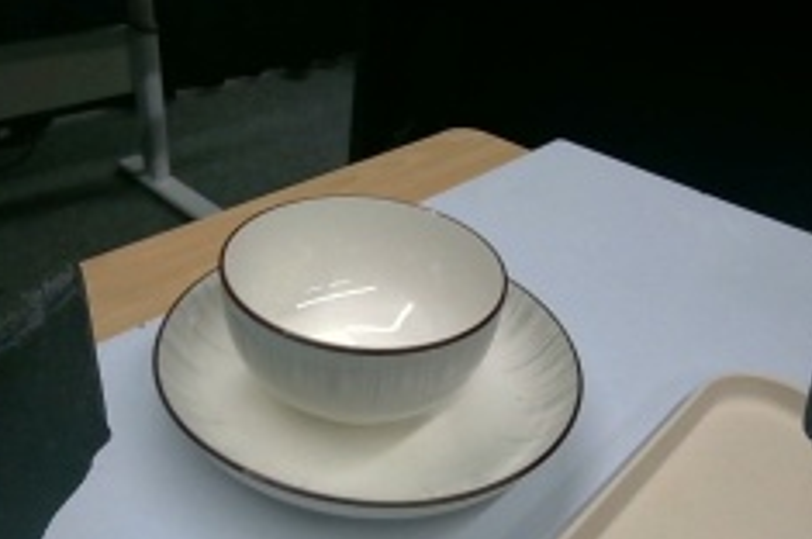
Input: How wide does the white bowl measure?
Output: Roughly 10.8 cm
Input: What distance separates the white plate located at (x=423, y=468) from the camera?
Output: Roughly 30.2 cm
